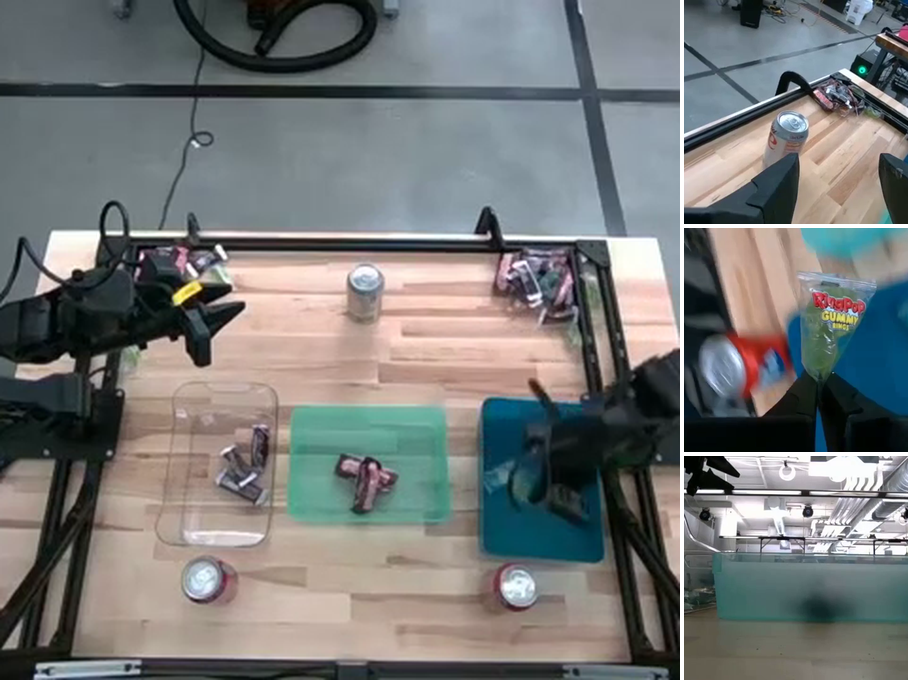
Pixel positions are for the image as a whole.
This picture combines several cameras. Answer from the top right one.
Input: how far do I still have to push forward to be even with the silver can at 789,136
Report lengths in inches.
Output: 9.4 in
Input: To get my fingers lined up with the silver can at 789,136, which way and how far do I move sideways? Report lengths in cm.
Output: Left: 6.3 cm
